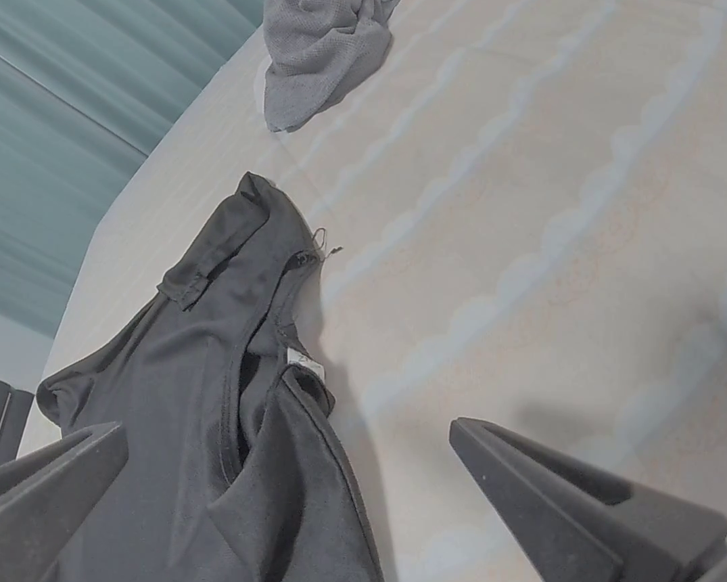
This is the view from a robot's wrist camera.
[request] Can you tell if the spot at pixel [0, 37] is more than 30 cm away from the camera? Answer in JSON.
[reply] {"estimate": true}
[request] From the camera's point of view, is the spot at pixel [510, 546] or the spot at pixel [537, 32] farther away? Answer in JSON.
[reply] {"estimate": "spot at pixel [537, 32]"}
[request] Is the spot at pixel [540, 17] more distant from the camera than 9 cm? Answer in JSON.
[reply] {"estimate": true}
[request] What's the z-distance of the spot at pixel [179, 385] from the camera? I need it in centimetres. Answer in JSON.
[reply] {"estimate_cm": 26.7}
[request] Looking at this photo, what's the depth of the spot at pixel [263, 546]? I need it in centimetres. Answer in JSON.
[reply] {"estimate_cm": 13.5}
